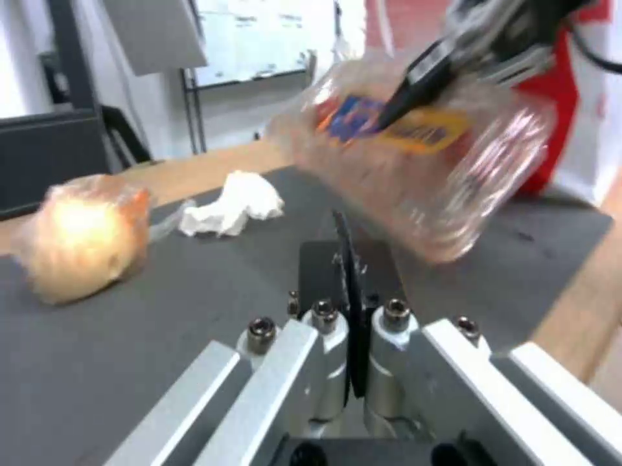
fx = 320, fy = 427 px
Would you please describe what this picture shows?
A robot gripper holds a clear plastic package above a dark mat on a table, with another wrapped item and a crumpled white tissue nearby.
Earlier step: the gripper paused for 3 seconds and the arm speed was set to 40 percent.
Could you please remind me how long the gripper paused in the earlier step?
The gripper paused for 3 seconds.
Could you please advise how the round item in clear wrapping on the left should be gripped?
Gently, without squeezing it hard.
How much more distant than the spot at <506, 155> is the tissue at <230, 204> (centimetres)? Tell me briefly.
About 15 centimeters.
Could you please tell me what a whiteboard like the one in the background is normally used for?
It is normally used for writing or drawing notes that can be wiped off.
